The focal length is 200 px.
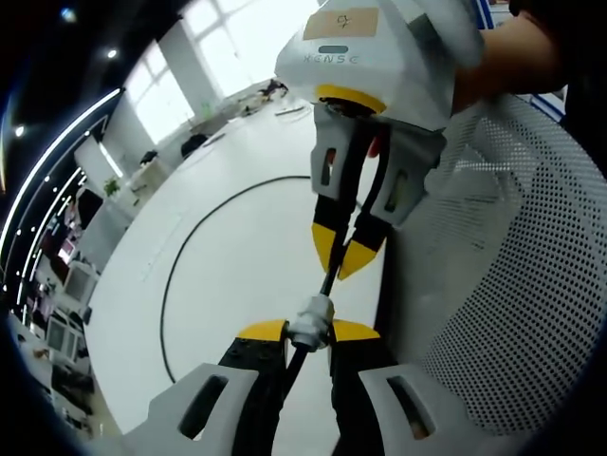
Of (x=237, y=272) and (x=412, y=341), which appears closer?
(x=412, y=341)

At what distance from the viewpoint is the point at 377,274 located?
247mm

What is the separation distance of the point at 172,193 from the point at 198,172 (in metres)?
0.159

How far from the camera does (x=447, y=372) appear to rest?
134mm

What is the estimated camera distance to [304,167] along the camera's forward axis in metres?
0.473

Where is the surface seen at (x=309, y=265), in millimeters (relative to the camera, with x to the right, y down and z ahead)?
(5, 52, 291)

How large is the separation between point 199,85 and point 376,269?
3.076 metres

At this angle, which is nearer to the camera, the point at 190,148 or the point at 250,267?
the point at 250,267

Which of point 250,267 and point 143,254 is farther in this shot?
point 143,254

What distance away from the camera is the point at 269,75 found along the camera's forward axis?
1.804 meters

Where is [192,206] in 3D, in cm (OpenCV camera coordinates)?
(-36.4, -7.3, 56.2)

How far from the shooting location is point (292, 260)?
12.08 inches

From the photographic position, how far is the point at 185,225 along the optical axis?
0.500 metres

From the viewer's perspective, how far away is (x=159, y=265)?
1.398 feet

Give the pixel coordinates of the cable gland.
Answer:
(310,323)

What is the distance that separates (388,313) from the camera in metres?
0.212

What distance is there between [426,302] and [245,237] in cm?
32.5

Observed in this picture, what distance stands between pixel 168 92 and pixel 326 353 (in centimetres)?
375.6
